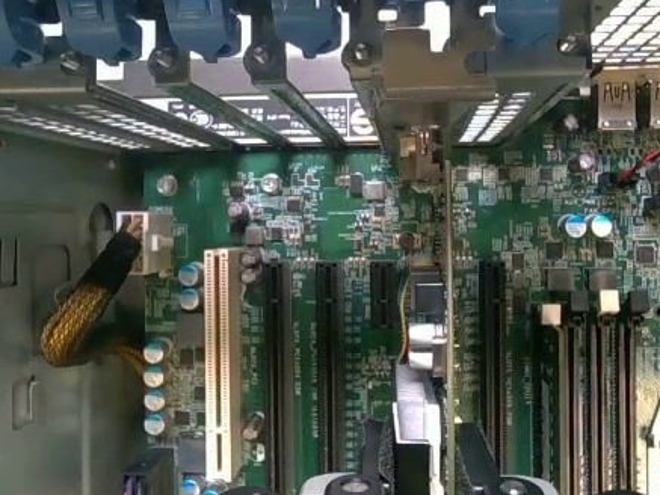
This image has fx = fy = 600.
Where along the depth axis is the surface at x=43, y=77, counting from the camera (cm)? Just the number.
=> 13
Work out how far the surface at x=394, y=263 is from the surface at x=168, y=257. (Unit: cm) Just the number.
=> 9
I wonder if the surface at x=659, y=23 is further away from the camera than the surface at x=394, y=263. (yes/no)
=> no
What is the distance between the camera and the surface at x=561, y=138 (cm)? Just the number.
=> 22
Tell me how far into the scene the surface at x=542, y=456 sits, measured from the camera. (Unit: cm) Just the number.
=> 22
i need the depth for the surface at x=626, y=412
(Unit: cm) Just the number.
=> 21
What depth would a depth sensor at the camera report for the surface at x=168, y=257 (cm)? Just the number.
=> 24
